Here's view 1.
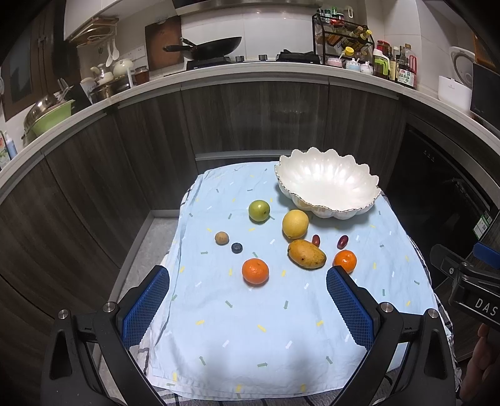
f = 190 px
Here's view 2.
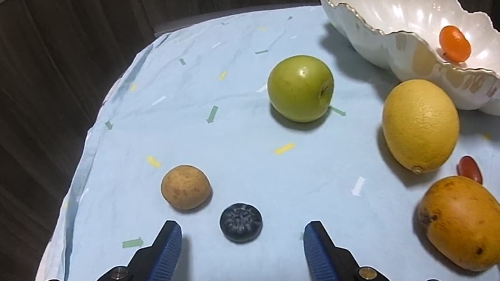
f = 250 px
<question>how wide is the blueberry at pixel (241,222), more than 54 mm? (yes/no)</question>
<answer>No.</answer>
